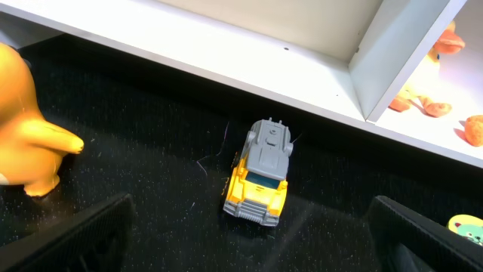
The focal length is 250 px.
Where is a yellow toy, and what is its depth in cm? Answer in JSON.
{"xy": [255, 193], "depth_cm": 23.2}
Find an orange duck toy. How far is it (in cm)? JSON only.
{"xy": [421, 81], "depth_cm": 31.8}
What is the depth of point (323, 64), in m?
0.396
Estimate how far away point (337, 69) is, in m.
0.392
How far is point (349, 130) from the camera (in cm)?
44.4
